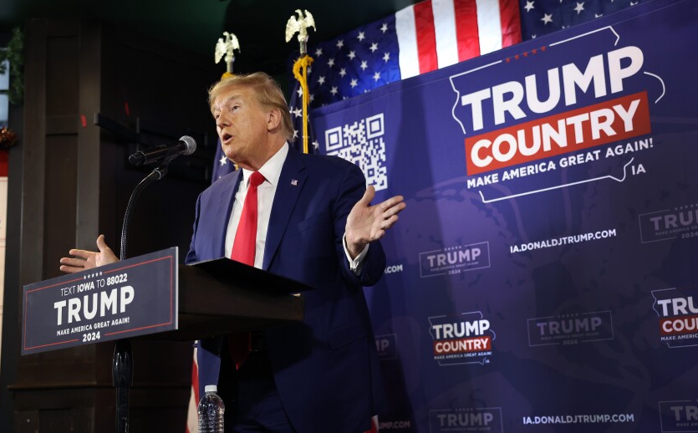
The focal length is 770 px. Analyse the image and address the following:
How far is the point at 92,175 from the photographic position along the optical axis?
4.59 meters

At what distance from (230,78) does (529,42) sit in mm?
1676

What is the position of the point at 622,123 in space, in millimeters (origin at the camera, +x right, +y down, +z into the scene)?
(1178, -402, 3327)

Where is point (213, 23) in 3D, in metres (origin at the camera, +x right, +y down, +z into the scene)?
(-0.87, -1.23, 4.94)

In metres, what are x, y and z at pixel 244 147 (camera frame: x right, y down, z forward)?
(-0.34, -0.22, 2.51)

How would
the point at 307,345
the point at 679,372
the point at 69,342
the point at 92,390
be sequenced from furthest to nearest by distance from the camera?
1. the point at 92,390
2. the point at 679,372
3. the point at 307,345
4. the point at 69,342

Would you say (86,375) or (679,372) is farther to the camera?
(86,375)

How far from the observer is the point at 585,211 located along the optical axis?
338 cm

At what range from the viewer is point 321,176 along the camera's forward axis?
237cm

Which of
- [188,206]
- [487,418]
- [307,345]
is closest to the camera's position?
[307,345]

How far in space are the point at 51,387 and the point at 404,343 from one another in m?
2.01

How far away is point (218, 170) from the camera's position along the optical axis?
4.70 metres

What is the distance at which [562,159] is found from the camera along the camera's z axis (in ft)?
11.5

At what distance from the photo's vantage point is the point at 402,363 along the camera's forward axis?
3945 mm

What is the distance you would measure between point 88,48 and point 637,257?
3379mm

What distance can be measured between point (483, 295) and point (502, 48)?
127cm

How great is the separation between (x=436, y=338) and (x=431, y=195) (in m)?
0.73

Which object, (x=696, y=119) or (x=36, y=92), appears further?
(x=36, y=92)

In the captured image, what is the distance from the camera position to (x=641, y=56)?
3304 mm

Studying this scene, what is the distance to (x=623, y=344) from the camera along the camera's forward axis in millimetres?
3196

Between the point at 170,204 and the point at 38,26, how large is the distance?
136 cm

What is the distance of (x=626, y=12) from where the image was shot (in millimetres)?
3380

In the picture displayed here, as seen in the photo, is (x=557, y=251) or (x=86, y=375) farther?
(x=86, y=375)
